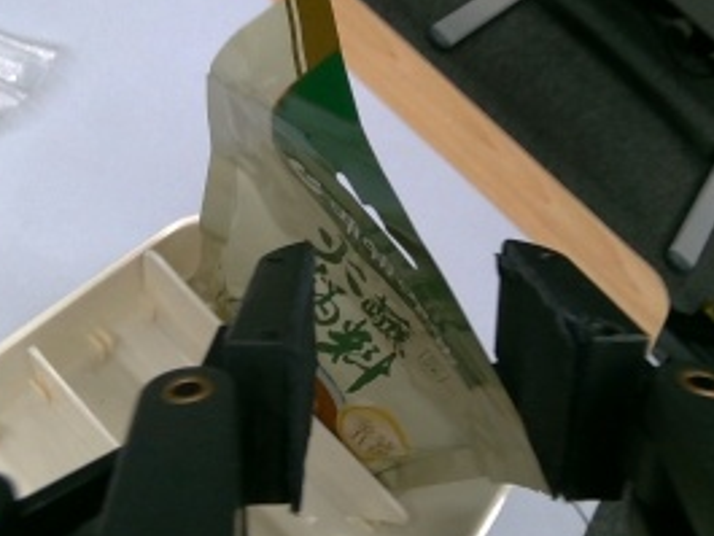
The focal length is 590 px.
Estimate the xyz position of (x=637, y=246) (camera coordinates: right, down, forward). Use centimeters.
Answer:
(66.2, -5.2, 138.0)

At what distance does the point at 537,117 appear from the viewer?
143.0 cm

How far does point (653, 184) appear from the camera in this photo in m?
1.490

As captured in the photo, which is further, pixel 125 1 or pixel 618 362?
pixel 125 1

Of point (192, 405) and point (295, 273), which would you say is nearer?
point (192, 405)

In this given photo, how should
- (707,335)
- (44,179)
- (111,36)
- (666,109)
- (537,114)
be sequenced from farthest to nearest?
(666,109) > (537,114) > (707,335) > (111,36) > (44,179)

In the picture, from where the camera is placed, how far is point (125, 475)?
54 millimetres

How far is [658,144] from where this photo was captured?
5.125 ft

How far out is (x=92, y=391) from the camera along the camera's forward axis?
232mm

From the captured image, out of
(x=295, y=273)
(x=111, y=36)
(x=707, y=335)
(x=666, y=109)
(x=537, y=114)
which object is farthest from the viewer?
(x=666, y=109)

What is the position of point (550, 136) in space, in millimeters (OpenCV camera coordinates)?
(475, -324, 1423)

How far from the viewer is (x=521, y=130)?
1393 mm

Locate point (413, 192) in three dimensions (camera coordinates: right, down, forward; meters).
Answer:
(0.032, -0.043, 0.333)

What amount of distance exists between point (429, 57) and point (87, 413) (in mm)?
1337

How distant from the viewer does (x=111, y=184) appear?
0.889ft

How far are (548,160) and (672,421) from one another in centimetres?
141.6

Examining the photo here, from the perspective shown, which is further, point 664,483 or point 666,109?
point 666,109

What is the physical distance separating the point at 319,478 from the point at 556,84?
1501mm

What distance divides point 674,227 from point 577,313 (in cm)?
158.1

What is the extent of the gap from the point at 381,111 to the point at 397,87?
4.2cm

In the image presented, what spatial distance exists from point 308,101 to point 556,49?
1.665 meters

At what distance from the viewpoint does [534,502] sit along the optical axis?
29.0cm

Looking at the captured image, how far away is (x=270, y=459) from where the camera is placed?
0.074 m
